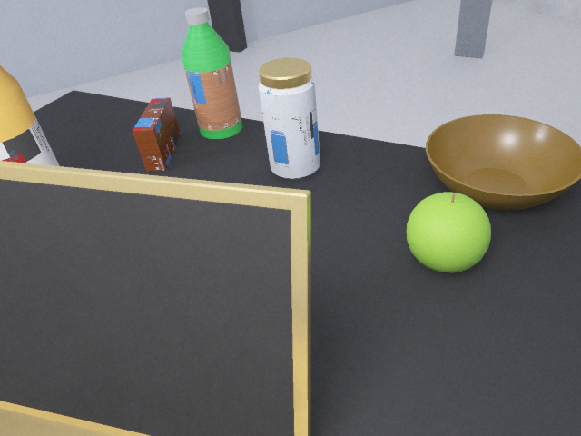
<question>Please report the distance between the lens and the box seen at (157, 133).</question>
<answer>The box seen at (157, 133) sits about 25.5 inches away.</answer>
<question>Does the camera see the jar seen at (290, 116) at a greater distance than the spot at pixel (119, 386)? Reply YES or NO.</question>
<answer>YES</answer>
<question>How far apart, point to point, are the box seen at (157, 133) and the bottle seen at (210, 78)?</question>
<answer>Around 4.2 inches.</answer>
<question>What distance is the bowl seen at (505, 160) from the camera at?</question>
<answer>It's 23.6 inches away.</answer>
